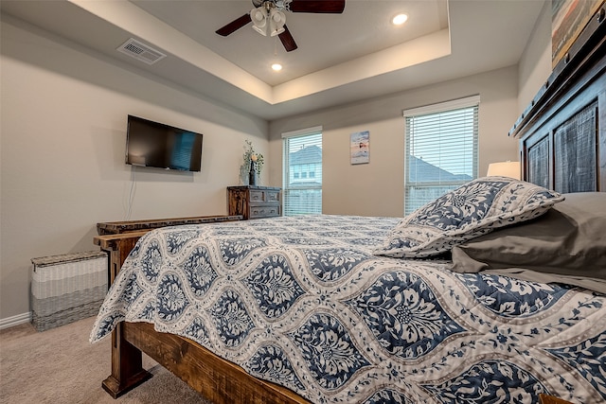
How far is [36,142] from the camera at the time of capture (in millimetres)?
2299

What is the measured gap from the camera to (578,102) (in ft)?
3.57

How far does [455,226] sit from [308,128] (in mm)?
4097

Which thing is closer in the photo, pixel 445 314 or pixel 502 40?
pixel 445 314

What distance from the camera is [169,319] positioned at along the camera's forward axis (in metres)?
1.12

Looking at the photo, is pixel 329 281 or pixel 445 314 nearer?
pixel 445 314

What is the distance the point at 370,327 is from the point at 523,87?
344 cm

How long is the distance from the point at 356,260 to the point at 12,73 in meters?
3.40

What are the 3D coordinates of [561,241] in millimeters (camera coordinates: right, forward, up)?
(647, 607, -99)

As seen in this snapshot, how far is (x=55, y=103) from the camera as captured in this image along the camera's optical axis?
7.91 feet

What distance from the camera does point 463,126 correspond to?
3305mm

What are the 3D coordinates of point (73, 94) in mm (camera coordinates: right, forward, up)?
(-2387, 2527, 1122)

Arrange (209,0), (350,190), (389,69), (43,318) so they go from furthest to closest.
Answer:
(350,190), (389,69), (209,0), (43,318)

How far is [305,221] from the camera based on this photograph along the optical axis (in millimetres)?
2016

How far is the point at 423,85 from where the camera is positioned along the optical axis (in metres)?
3.50

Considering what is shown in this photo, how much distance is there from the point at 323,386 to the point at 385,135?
145 inches

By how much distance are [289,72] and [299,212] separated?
245 centimetres

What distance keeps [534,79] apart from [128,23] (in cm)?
398

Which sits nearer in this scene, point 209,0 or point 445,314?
point 445,314

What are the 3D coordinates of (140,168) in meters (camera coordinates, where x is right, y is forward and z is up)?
(-2.04, 3.05, 0.42)

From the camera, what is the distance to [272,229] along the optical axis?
1.55m

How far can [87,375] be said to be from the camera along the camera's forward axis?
150cm

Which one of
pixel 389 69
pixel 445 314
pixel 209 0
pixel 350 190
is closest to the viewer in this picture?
pixel 445 314
